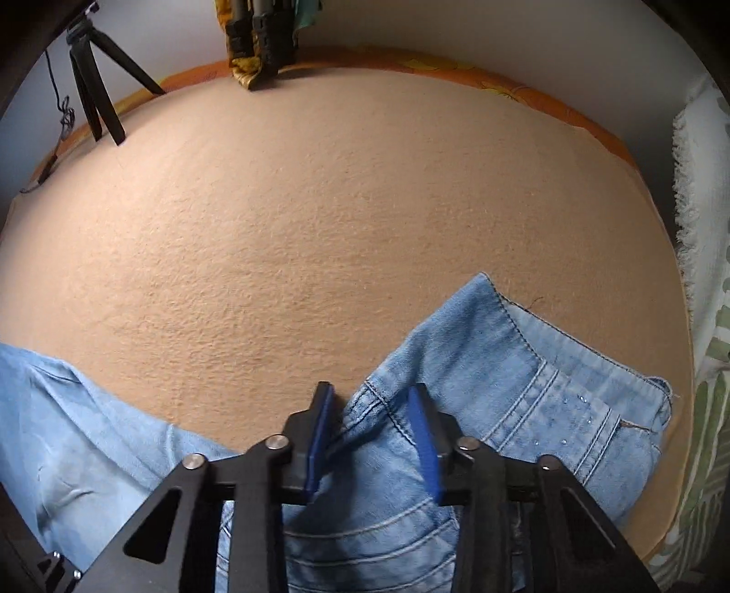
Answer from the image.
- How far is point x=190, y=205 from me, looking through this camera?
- About 0.149 m.
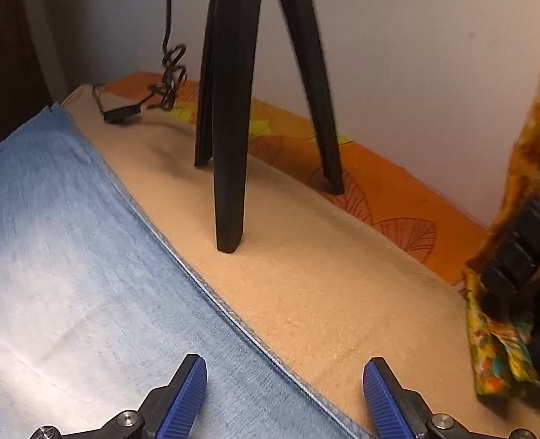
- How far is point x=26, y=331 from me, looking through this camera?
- About 0.140 m.
